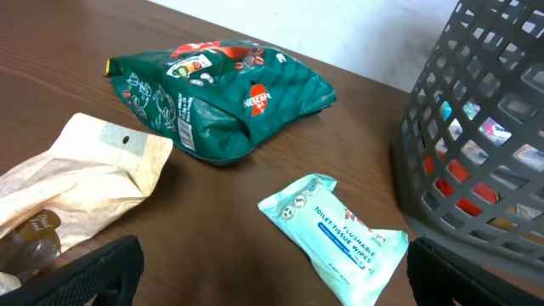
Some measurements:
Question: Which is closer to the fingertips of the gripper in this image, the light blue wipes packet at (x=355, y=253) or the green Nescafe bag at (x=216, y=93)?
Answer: light blue wipes packet

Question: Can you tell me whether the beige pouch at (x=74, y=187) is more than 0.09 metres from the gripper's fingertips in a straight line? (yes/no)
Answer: yes

